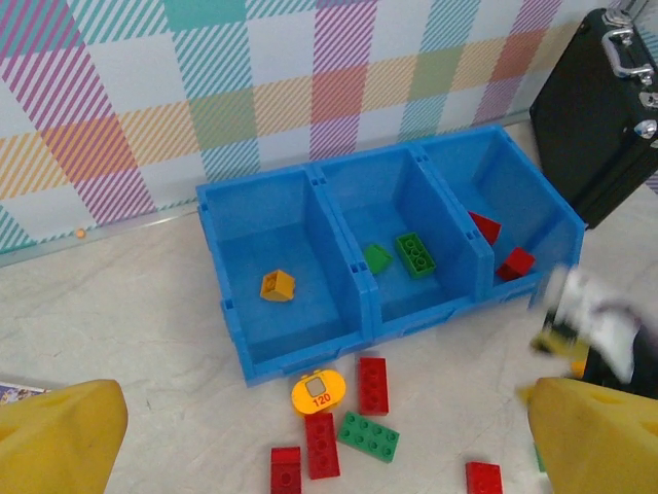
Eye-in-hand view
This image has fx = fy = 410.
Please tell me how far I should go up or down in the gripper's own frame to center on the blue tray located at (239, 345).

200mm down.

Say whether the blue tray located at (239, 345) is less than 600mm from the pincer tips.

Yes.

